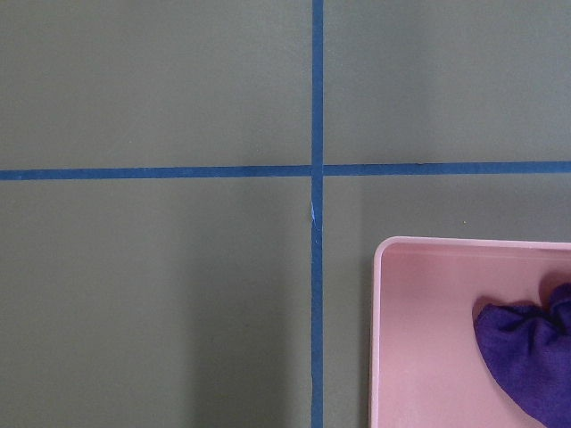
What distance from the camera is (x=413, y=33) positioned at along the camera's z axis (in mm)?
371

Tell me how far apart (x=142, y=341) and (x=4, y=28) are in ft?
1.125

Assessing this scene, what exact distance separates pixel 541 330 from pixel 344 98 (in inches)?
9.69

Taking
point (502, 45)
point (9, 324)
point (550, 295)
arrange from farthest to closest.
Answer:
1. point (9, 324)
2. point (502, 45)
3. point (550, 295)

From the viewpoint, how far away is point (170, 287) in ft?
1.240

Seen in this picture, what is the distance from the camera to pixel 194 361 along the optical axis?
1.217ft

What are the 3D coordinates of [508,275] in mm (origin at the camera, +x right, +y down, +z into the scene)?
(186, 52, 345)

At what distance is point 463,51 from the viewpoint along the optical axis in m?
0.365

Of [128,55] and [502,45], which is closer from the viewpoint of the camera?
[502,45]

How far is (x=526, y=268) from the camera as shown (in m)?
0.344

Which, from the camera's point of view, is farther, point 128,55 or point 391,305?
point 128,55

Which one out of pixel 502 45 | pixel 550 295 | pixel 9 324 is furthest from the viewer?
pixel 9 324

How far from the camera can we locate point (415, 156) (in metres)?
0.363

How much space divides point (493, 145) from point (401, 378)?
8.44 inches

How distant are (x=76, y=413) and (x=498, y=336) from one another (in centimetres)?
37.5

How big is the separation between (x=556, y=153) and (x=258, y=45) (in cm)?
28.0

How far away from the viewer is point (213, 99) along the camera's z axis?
386 mm

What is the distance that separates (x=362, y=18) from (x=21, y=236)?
382 millimetres

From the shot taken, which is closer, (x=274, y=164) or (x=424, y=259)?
(x=424, y=259)

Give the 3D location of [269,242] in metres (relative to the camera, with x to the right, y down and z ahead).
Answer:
(-0.015, 0.027, 0.371)

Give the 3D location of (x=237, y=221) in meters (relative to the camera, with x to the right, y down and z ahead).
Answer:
(-0.045, 0.008, 0.376)

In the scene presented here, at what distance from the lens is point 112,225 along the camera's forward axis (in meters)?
0.388

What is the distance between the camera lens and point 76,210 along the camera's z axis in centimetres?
39.3
